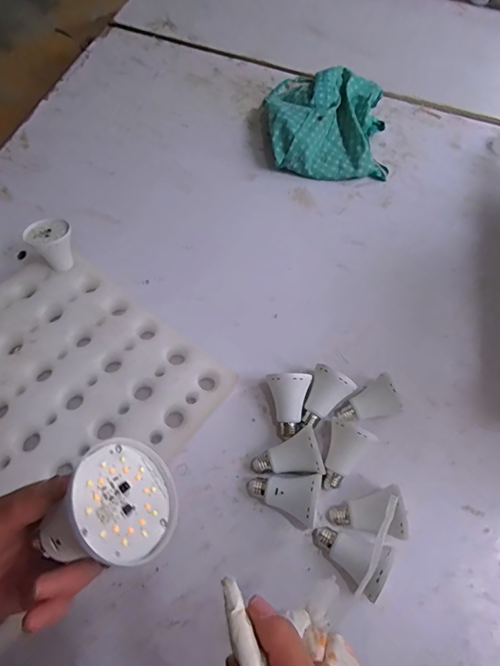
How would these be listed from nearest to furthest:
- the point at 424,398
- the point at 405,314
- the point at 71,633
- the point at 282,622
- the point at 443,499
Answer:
the point at 282,622 → the point at 71,633 → the point at 443,499 → the point at 424,398 → the point at 405,314

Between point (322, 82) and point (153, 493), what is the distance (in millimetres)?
873

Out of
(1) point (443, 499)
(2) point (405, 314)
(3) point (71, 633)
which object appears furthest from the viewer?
(2) point (405, 314)

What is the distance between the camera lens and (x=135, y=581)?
0.477m

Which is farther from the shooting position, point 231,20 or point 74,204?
point 231,20

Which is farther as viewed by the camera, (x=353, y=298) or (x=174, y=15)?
(x=174, y=15)

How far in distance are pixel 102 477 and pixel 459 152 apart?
95.3cm

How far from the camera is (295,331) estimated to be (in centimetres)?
65.3

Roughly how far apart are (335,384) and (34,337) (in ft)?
1.418

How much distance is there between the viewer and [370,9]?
1.122m

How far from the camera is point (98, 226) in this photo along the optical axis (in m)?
0.700

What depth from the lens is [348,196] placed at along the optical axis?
0.780 m

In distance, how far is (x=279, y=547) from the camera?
0.508 m

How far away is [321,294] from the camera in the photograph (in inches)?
27.00

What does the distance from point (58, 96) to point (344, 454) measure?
0.903 meters

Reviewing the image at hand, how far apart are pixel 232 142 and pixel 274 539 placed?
2.385 ft

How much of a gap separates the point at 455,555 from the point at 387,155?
73.7cm

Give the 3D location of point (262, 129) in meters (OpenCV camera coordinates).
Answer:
(0.027, -0.426, 0.832)

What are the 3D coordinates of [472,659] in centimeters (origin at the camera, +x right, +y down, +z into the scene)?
(26.3, 38.5, 47.1)

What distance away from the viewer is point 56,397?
1.751 feet

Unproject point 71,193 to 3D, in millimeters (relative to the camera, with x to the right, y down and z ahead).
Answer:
(-326, -256, 731)

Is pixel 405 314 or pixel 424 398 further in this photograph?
pixel 405 314

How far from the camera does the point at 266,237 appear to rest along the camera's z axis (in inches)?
28.70
